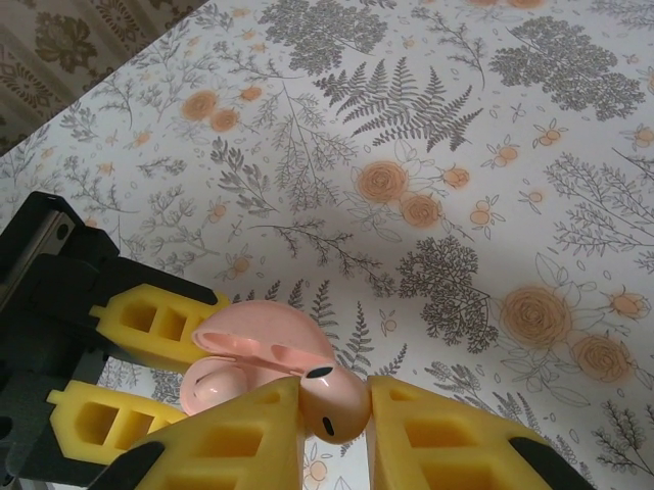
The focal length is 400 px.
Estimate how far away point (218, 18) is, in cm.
46.9
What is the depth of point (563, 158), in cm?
29.5
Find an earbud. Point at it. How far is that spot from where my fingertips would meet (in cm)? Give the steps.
Where the fingertips would meet: pixel (335, 396), depth: about 9.3 cm
Earbud: pixel (334, 398), depth: about 7.9 cm
Forward = object depth - fingertip depth = 7.9 - 9.3 = -1.4 cm
Right of the fingertips: about 0.0 cm
Down from the fingertips: about -0.5 cm
Total distance = sqrt(forward^2 + right^2 + down^2) = sqrt((-1.4)^2 + 0.0^2 + (-0.5)^2) = 1.5 cm
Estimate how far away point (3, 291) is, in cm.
12.5
